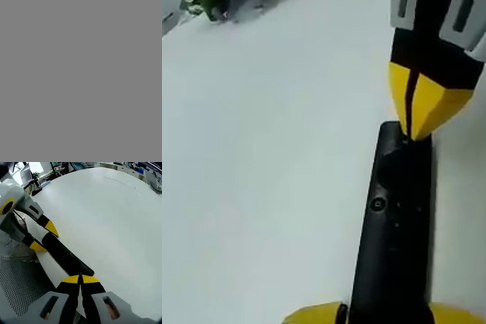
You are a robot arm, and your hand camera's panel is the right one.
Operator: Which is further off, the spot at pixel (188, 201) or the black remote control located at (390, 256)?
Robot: the spot at pixel (188, 201)
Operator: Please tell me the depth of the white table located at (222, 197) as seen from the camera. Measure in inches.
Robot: approx. 7.5 in
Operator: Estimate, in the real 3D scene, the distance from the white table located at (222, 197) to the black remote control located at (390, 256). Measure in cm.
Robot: approx. 13.9 cm
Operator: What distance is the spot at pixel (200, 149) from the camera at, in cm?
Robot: approx. 23.3 cm
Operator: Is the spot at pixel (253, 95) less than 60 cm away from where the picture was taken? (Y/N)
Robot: Y
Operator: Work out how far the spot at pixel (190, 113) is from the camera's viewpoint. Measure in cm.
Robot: approx. 28.1 cm
